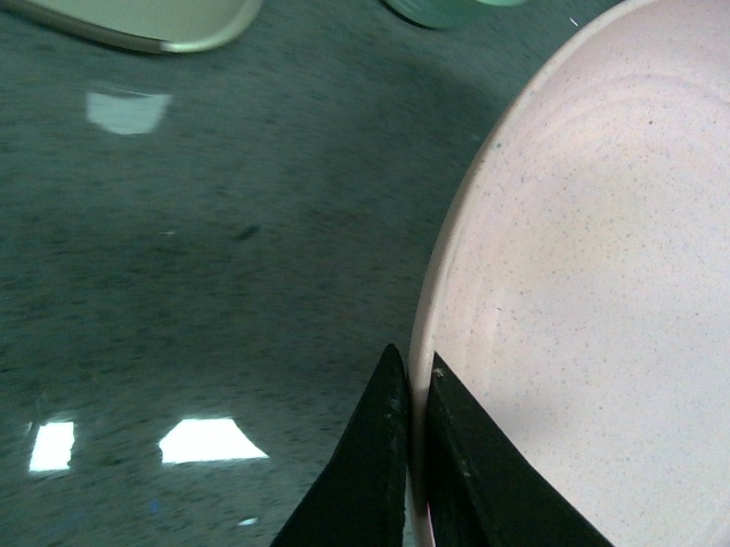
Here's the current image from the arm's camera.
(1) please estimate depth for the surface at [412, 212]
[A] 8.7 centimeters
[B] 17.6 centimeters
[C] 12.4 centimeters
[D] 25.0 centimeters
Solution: [D] 25.0 centimeters
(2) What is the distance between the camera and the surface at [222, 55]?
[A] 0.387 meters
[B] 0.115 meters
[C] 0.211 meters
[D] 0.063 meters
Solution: [C] 0.211 meters
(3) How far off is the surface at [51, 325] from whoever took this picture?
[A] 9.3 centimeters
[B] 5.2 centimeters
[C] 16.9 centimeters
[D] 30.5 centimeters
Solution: [C] 16.9 centimeters
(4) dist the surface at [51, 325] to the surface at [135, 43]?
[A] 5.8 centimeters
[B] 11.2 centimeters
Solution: [B] 11.2 centimeters
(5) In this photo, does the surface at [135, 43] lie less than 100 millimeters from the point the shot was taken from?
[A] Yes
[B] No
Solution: [B] No
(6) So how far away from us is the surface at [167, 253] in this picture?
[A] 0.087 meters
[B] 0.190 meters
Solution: [B] 0.190 meters
